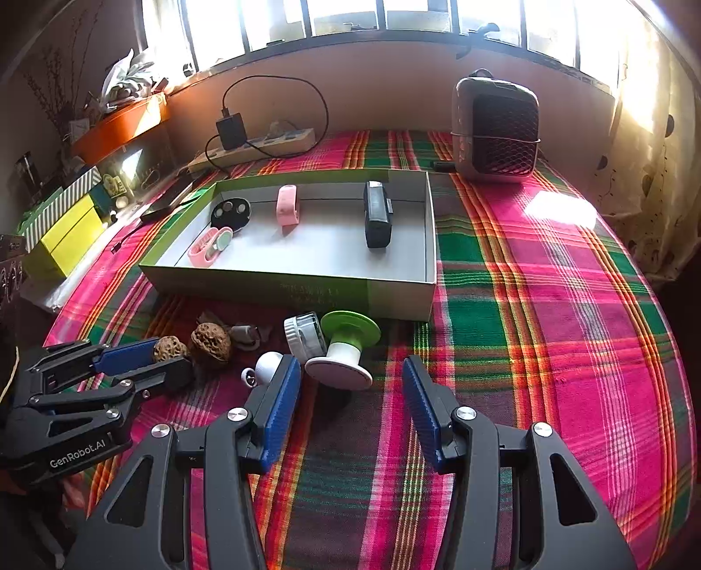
> Find which of the surface at x=147, y=208 and the surface at x=358, y=207 lies farther from the camera.
the surface at x=147, y=208
> camera to the surface at x=418, y=341 distance pls
about 156 millimeters
> Find out if the surface at x=465, y=233 is farther than 400 millimeters from the camera
no
> Quick check: how far is the surface at x=546, y=425 from the surface at x=147, y=208?
about 565 millimeters
> Which has the larger depth value, the surface at x=220, y=194 or the surface at x=546, y=425?
the surface at x=220, y=194
> Is the gap between the camera and the surface at x=380, y=369 smaller than 60 millimeters?
no
> How far off is the surface at x=418, y=341 from the surface at x=220, y=194?
about 279 millimeters
> How far is the surface at x=465, y=233 located from the surface at x=380, y=369?
about 147 millimeters
